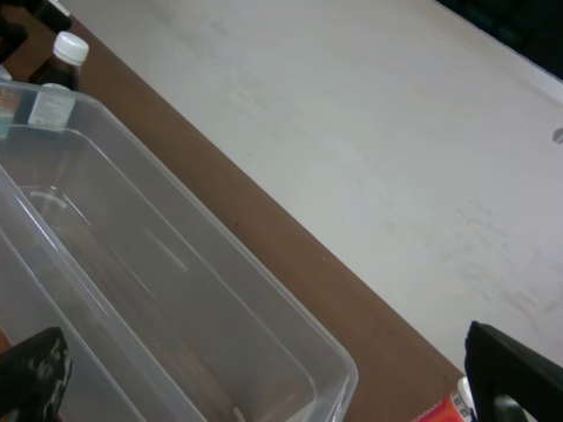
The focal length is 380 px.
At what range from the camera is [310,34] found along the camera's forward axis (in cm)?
62.5

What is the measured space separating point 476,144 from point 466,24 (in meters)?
0.168

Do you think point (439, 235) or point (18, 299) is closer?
point (18, 299)

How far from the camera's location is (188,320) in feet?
1.040

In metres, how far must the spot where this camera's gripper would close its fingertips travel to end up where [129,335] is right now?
0.103

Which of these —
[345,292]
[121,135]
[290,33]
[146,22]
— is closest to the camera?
[121,135]

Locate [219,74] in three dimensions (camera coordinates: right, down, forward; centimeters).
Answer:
(-11.5, -25.4, 69.9)

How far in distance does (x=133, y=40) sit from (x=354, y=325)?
2.285 ft

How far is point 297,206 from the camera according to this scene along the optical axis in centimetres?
67.7

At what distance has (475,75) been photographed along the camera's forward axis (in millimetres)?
547

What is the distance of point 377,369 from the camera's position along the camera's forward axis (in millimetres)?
470

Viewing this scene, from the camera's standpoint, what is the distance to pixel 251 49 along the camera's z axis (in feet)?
2.194

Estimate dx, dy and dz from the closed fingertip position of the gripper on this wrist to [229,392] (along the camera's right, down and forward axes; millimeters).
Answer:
(-34, 109, 203)

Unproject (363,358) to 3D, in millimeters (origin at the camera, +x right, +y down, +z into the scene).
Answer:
(98, 179, 471)

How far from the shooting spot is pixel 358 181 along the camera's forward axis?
2.065ft

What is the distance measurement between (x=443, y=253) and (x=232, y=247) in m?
0.421

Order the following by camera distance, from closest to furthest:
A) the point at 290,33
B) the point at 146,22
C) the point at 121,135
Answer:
the point at 121,135 → the point at 290,33 → the point at 146,22

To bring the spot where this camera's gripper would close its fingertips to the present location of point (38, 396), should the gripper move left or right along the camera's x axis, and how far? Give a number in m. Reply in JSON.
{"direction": "left", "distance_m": 0.045}

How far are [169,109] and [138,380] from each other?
0.641 metres

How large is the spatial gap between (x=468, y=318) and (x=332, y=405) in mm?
452

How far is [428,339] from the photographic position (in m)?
0.623

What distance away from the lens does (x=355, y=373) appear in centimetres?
24.5

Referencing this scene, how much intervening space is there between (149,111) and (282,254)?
353 mm

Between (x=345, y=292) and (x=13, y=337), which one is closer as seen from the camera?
(x=13, y=337)

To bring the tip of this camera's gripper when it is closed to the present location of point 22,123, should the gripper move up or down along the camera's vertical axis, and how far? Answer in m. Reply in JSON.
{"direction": "up", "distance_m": 0.104}

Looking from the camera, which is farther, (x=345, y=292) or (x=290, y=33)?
(x=290, y=33)

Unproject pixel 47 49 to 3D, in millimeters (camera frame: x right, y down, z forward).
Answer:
(-384, -265, 591)
